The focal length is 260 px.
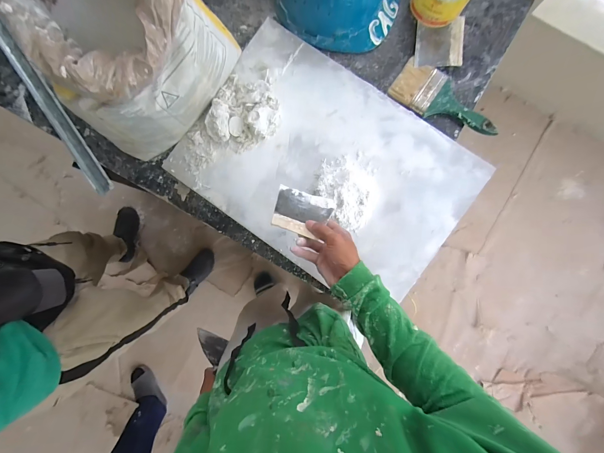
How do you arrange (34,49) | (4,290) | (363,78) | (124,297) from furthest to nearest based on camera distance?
(124,297)
(363,78)
(4,290)
(34,49)

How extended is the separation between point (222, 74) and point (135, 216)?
1132 millimetres

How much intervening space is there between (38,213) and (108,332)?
115.4cm

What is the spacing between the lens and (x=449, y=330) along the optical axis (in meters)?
1.313

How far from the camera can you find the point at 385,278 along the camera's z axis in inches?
21.71

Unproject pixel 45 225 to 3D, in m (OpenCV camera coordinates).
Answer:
(-1.328, -0.006, 1.341)

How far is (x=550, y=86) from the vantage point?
4.096 feet

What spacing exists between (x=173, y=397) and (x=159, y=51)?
1.566 m

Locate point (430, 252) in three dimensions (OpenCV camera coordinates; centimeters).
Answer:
(26.8, 5.4, 54.0)

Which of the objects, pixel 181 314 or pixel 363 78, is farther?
pixel 181 314

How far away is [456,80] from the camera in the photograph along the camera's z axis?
1.862 ft

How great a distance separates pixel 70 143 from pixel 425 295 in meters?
1.543

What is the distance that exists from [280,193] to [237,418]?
0.334 m

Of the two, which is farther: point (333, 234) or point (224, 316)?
point (224, 316)

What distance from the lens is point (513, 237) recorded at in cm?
130.3

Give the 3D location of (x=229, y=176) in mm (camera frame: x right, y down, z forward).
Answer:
(-161, -111, 577)

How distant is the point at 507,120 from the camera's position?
137.0 centimetres

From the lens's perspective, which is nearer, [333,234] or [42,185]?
[333,234]

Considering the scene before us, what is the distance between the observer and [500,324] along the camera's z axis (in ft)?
4.255

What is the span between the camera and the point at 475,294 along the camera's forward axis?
130.5cm

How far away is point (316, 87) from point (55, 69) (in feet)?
1.436

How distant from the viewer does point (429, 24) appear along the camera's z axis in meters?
0.553

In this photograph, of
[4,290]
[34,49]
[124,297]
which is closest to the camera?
[34,49]
